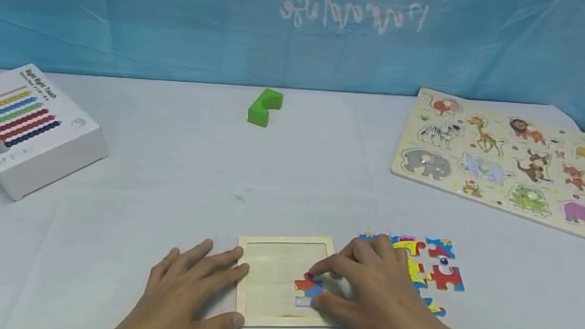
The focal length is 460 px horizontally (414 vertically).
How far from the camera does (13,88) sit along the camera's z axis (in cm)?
59.4

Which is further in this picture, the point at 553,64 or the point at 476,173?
the point at 553,64

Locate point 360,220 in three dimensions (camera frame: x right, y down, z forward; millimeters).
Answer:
(83, 76, 586)

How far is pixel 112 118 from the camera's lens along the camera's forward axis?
0.647 metres

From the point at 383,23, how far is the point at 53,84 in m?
0.482

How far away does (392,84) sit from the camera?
764mm

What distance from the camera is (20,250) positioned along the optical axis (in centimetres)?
49.2

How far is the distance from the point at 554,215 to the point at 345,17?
0.407 metres

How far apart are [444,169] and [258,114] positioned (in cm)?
27.4

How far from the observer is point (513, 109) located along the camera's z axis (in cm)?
77.5

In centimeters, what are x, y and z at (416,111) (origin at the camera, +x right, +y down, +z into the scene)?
(19.6, -9.4, 73.6)

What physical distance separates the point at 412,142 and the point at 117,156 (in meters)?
0.414

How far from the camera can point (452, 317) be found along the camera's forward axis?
0.514 metres

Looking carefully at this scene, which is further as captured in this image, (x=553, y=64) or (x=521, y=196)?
(x=553, y=64)

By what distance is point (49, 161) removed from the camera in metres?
0.533

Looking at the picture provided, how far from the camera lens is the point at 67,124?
0.556 metres

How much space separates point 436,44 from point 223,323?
532 millimetres

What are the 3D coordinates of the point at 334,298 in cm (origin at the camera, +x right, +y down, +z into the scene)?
(4.1, 14.4, 47.6)

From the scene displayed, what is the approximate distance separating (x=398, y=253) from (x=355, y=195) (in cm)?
12.7

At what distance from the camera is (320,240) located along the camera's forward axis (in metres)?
0.556
